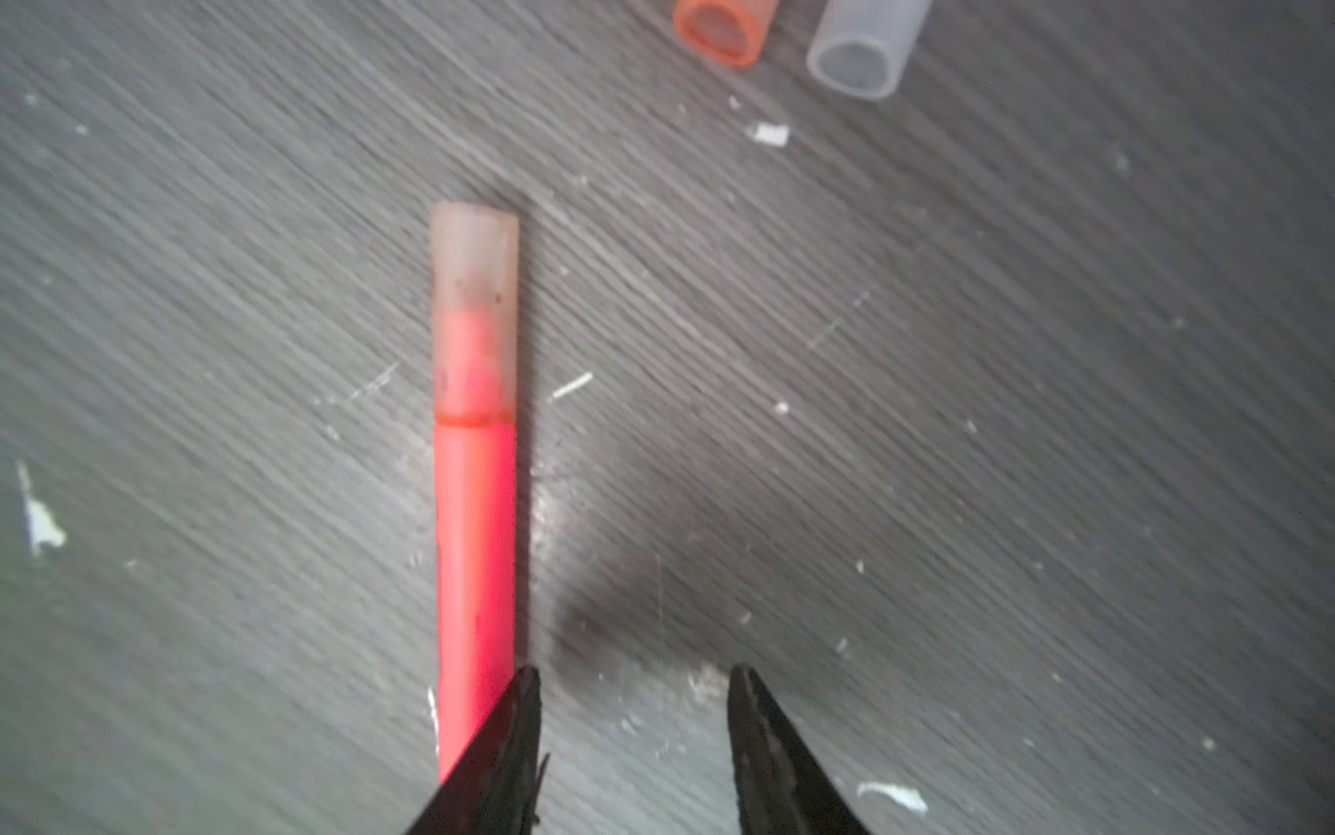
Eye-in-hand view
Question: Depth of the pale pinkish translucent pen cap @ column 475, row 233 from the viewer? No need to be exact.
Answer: About 0.08 m

